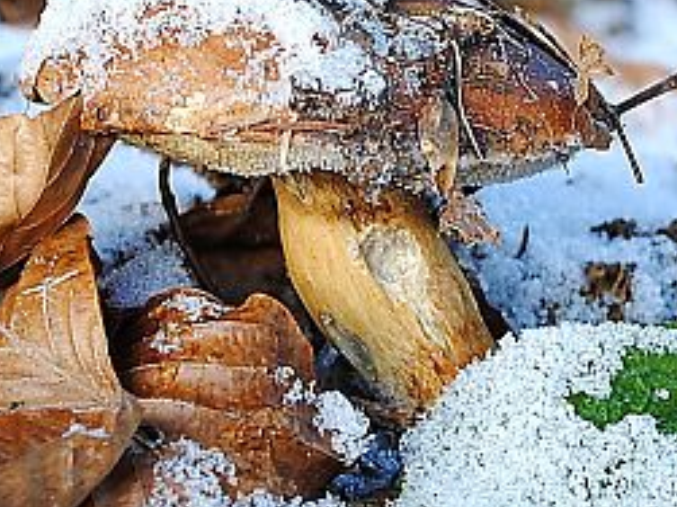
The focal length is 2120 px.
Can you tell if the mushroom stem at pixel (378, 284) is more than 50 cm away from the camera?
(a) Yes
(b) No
b
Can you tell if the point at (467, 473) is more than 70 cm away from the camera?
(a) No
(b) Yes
a
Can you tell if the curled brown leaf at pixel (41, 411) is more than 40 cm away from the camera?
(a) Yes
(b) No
b
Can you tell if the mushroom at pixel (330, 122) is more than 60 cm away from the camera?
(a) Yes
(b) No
b
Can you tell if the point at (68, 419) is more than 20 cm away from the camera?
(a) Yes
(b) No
a
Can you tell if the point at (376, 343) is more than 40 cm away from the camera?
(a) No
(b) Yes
a
